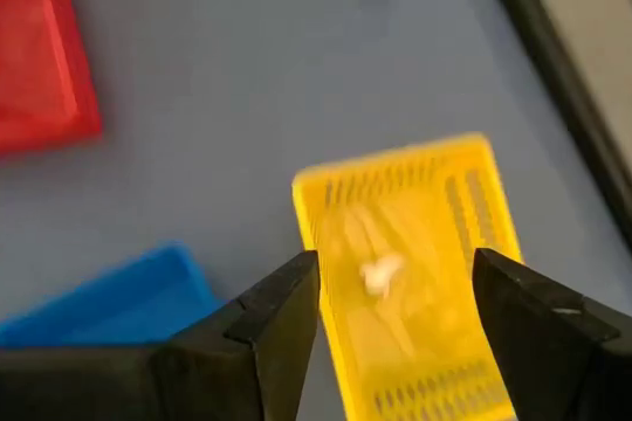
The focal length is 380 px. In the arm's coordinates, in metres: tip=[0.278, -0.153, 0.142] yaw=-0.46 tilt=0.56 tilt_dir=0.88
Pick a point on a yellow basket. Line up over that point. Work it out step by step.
Yellow basket: pixel (406, 204)
Spot straight below the gripper: (344, 275)
Error right in the picture ≈ 0.043 m
Error up in the picture ≈ 0.049 m
Picture right, in the arm's axes = (cos(yaw), sin(yaw)) = (cos(-0.46), sin(-0.46)) = (0.896, -0.444)
Picture up, in the arm's axes = (-sin(yaw), cos(yaw)) = (0.444, 0.896)
Move = error right * picture right + error up * picture up = 0.043 * (0.896, -0.444) + 0.049 * (0.444, 0.896) = (0.060, 0.025) m
New position = tip + move = (0.278, -0.153) + (0.060, 0.025) = (0.338, -0.128) m
Distance to move = sqrt(0.060^2 + 0.025^2) = 0.065 m
Lined up before the move (within 0.02 m)? 0.065 >= 0.02, so no
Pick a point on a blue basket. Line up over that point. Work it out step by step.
Blue basket: pixel (152, 297)
Spot straight below the gripper: (344, 275)
Error right in the picture ≈ -0.117 m
Error up in the picture ≈ -0.014 m
Picture right, in the arm's axes = (cos(yaw), sin(yaw)) = (cos(-0.46), sin(-0.46)) = (0.896, -0.444)
Picture up, in the arm's axes = (-sin(yaw), cos(yaw)) = (0.444, 0.896)
Move = error right * picture right + error up * picture up = -0.117 * (0.896, -0.444) + (-0.014) * (0.444, 0.896) = (-0.111, 0.039) m
New position = tip + move = (0.278, -0.153) + (-0.111, 0.039) = (0.167, -0.114) m
Distance to move = sqrt((-0.111)^2 + 0.039^2) = 0.118 m
Lined up before the move (within 0.02 m)? 0.118 >= 0.02, so no
